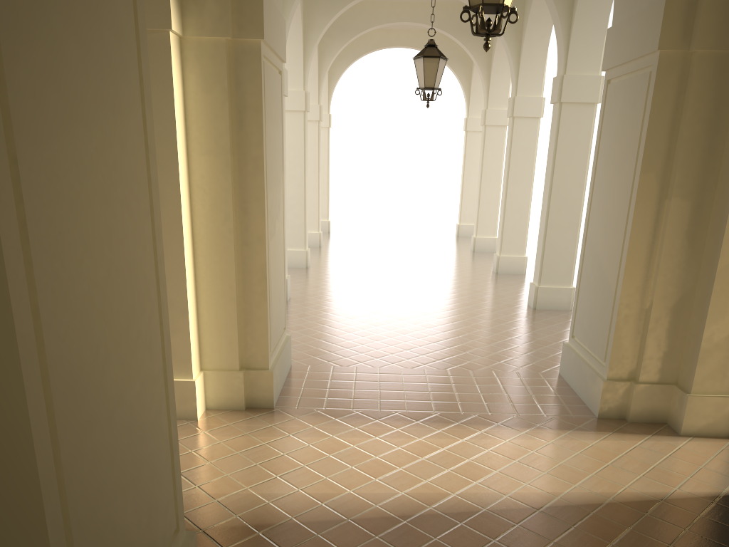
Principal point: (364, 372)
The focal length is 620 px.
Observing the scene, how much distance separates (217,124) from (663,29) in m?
4.09

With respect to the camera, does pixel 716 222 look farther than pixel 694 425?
No

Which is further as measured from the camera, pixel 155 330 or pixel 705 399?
pixel 705 399

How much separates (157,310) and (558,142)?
31.2 ft

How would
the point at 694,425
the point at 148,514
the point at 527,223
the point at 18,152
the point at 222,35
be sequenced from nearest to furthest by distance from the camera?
the point at 18,152, the point at 148,514, the point at 222,35, the point at 694,425, the point at 527,223

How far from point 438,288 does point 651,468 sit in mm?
8221

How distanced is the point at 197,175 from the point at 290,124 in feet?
30.1

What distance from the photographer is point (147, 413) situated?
9.93ft

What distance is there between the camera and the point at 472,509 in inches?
193

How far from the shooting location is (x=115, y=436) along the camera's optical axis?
2651 millimetres

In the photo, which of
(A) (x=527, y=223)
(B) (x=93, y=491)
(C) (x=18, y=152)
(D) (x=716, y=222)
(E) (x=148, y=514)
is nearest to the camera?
(C) (x=18, y=152)

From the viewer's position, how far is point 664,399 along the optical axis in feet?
21.5

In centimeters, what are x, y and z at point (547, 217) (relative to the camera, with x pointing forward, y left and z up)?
(1119, -328, 279)

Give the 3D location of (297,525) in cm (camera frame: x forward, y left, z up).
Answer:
(461, 50, -113)

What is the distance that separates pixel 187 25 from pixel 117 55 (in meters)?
3.48

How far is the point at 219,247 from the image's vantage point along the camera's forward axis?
242 inches

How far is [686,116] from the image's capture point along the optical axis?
5698 millimetres

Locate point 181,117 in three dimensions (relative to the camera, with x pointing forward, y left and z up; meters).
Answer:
(5.67, 1.66, 2.32)

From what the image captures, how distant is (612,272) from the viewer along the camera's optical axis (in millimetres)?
6565

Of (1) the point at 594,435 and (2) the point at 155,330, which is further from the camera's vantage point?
(1) the point at 594,435

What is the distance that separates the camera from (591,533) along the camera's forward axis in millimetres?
4627

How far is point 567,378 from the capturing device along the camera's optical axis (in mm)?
7809

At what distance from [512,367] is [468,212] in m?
15.2
